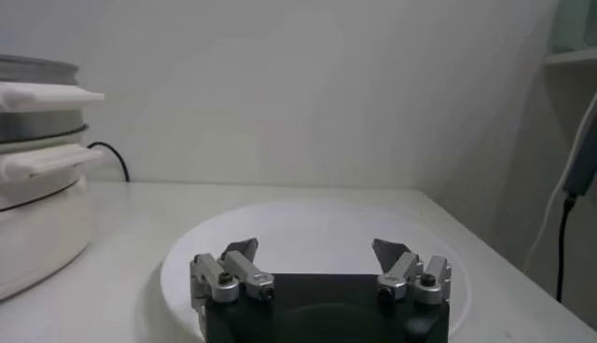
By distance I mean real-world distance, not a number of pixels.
Measure how far the spot at pixel (462, 295) and the spot at pixel (363, 306) are from each other. A rough figure will do.
Answer:
Approximately 18 centimeters.
At what distance from the camera does the spot at pixel (232, 300) appear? A rough figure will do.
Answer:
Approximately 14 centimeters.
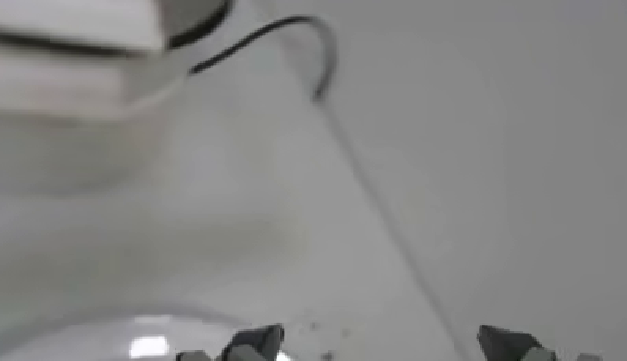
Measure how far the spot at pixel (227, 40) and the spot at pixel (380, 18) are from each other. A rough figure will do.
Answer:
Approximately 18 centimeters.
At what distance from the camera does the spot at pixel (303, 353) appear? A rough figure will do.
Answer:
Approximately 41 centimeters.
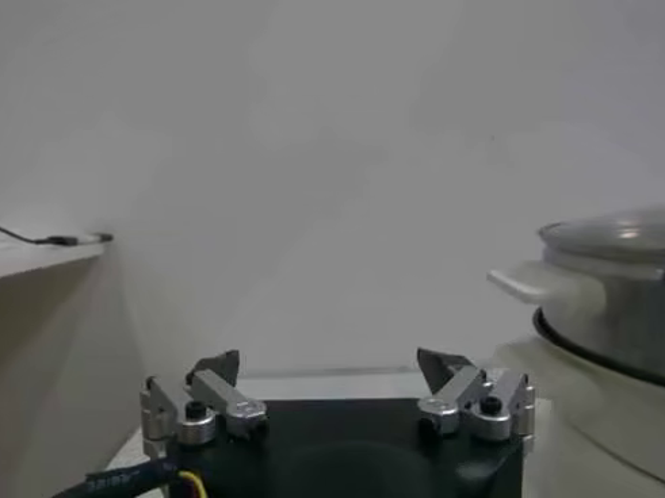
Measure how far the spot at pixel (106, 198) and the spot at pixel (129, 22) are from each other. A rough figure will do.
Answer:
Approximately 25 centimeters.
At what distance from the camera does the spot at pixel (129, 22) appear? A rough figure will do.
Answer:
Approximately 61 centimeters.
